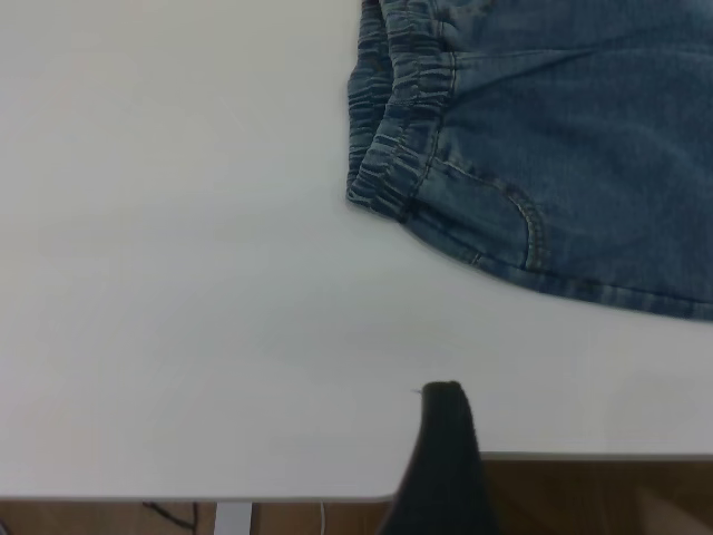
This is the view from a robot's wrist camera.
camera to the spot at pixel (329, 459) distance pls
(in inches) 15.4 inches.
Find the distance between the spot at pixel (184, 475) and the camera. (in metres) 0.389 metres.
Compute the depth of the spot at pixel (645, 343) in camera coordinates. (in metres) 0.424 metres.
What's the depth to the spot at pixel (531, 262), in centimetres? 44.2 centimetres.
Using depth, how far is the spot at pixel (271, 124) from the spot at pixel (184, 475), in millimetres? 270 millimetres.
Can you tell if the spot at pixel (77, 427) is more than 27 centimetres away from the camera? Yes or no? Yes.
